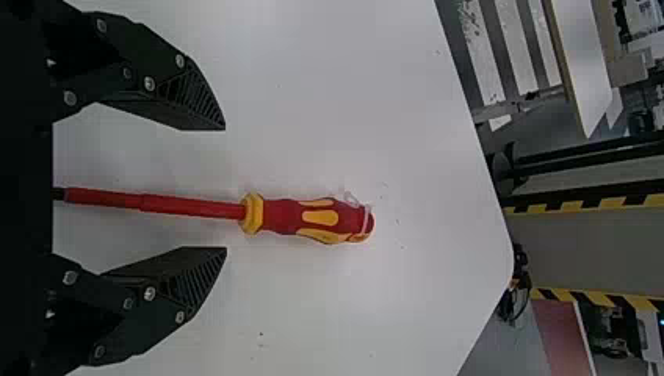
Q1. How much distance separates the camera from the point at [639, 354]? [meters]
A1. It's roughly 3.214 meters from the lens.

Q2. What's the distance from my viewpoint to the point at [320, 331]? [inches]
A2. 9.9 inches from the camera.

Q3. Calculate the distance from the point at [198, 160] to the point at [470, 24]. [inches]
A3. ~101.7 inches

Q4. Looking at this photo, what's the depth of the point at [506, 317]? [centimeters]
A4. 205.0 centimeters from the camera.

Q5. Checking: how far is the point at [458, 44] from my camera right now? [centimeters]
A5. The point at [458, 44] sits about 216.3 centimeters away.

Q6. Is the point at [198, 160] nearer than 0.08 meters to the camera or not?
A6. no

